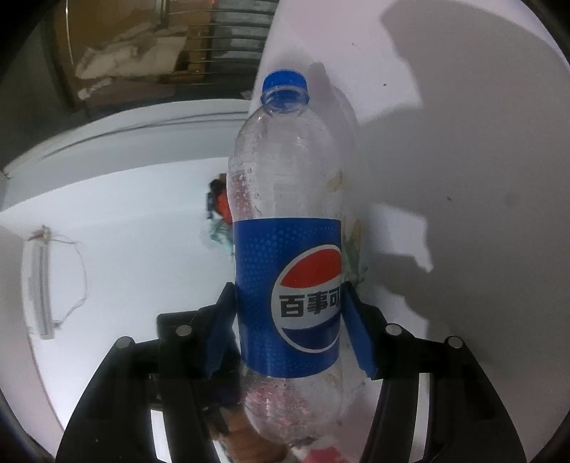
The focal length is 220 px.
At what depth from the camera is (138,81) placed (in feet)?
4.148

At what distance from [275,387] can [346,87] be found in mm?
233

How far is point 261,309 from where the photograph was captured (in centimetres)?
10.4

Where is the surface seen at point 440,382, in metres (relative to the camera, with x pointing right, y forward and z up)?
(0.059, 0.057, -0.058)

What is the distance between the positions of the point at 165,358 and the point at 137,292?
1700 millimetres

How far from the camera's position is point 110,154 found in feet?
3.386

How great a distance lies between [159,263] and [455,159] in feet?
5.480

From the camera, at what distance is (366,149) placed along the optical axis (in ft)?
0.510

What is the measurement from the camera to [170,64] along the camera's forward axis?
1.306 metres

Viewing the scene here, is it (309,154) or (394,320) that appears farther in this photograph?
(394,320)

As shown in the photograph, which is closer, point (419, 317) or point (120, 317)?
point (419, 317)

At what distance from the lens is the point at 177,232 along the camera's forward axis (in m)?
1.421

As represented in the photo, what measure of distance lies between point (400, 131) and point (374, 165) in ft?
0.118

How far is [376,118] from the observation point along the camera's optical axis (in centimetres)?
13.7

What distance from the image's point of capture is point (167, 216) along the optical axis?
4.569ft

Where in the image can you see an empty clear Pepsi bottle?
[289, 249]

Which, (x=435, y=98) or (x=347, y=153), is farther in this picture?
(x=347, y=153)

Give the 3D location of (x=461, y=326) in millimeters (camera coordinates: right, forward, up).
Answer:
(99, 91, -52)
